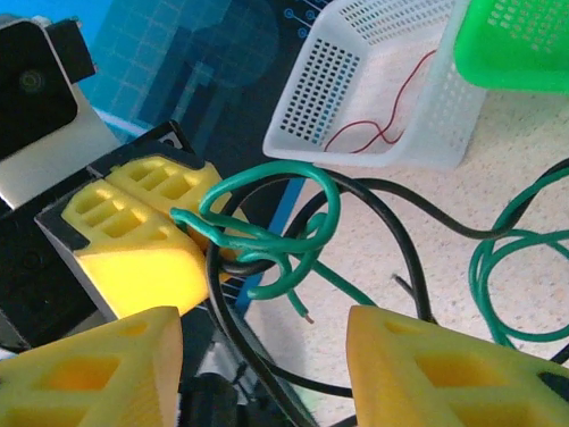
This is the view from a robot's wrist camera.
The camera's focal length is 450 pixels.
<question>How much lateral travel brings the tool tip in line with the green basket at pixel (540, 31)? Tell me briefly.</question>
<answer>About 25.3 cm to the right.</answer>
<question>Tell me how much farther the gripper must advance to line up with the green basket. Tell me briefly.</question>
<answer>Estimated 34.4 cm.</answer>
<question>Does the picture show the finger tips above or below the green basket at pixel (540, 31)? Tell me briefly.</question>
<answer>In the picture, the finger tips are below the green basket at pixel (540, 31).</answer>
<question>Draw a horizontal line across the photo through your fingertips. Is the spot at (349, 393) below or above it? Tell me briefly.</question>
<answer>In the photo, the spot at (349, 393) is below the fingertips.</answer>
